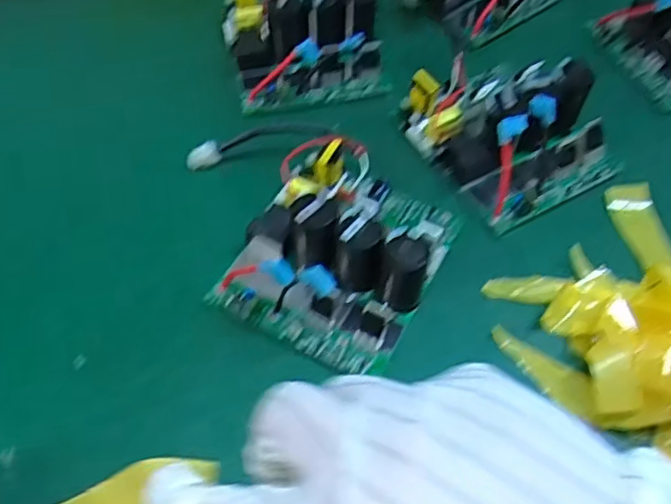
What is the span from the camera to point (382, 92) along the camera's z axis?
1.753 ft

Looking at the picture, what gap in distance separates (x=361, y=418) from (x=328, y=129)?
37.0cm

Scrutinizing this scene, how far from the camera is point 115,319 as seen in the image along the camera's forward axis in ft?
1.377

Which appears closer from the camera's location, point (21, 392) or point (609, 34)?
point (21, 392)

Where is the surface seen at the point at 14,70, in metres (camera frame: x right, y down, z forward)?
(-0.299, -0.169, 0.614)

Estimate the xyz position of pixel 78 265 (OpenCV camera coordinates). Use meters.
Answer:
(-0.181, 0.009, 0.466)

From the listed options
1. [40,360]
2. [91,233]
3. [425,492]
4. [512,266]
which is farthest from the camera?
[91,233]

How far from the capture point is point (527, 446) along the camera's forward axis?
171 mm

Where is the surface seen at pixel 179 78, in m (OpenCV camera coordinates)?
(-0.150, -0.168, 0.638)

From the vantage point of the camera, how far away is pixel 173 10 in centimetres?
63.1

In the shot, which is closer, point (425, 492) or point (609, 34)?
point (425, 492)

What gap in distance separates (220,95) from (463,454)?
1.729 ft

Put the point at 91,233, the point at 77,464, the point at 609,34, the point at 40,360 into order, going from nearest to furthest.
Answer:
the point at 77,464 → the point at 40,360 → the point at 91,233 → the point at 609,34

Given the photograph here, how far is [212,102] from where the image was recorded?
63.2 centimetres

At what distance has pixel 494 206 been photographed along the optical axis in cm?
46.2

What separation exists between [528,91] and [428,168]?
0.290ft

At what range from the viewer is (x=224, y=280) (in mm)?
425

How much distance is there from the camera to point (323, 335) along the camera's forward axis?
40.3cm

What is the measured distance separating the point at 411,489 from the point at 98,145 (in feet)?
1.848

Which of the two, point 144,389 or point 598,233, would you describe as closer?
point 144,389

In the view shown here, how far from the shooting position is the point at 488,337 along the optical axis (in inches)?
16.40

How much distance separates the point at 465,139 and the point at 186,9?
0.319 m

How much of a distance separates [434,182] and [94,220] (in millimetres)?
264
